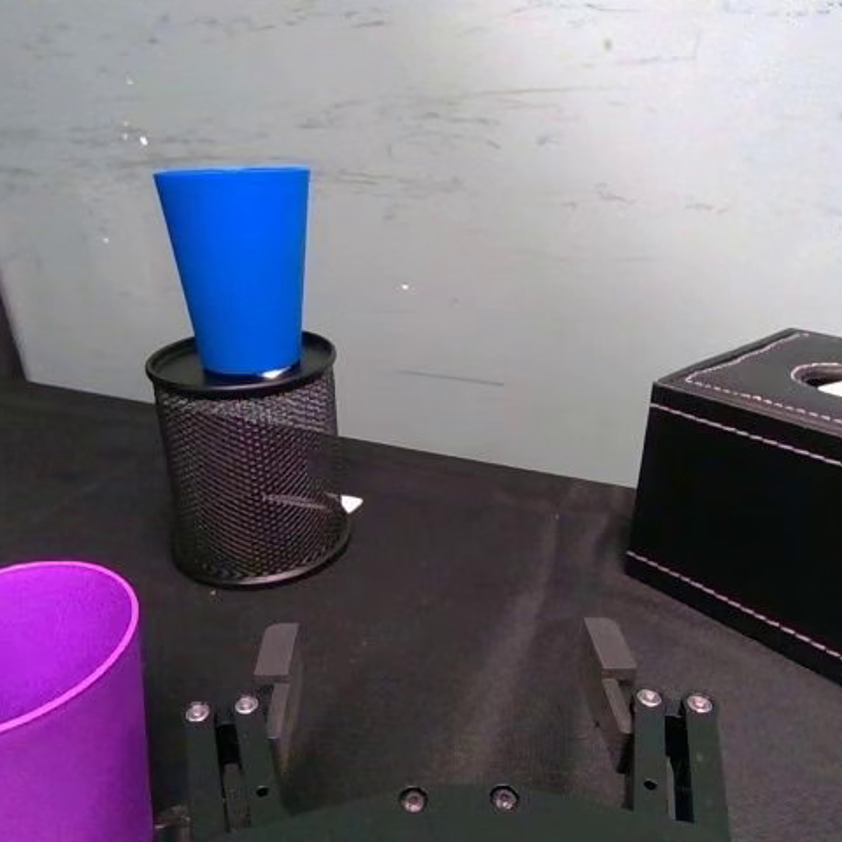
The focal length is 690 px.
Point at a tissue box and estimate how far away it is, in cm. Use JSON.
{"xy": [795, 516], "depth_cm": 25.1}
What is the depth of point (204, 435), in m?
0.286
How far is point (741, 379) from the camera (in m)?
0.283
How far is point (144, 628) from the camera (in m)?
0.289
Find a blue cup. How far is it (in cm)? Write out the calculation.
Location: (234, 220)
Endpoints: (179, 271), (302, 271)
Apparent span = 302 - 179 = 123 px
Actual span ≈ 5.0 cm
Distance from the camera = focal length × actual span / apparent span = 690 × 5.0 / 123 = 28.0 cm
